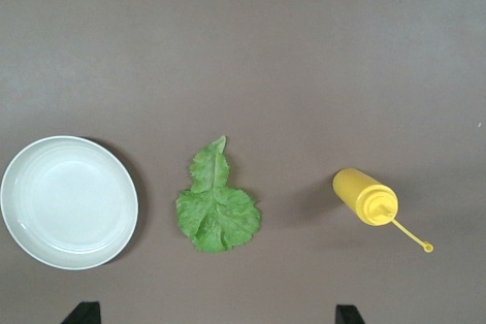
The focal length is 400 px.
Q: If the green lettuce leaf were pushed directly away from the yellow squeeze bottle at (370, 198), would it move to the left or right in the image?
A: Left.
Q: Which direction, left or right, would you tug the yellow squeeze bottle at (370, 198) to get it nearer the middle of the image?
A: Left.
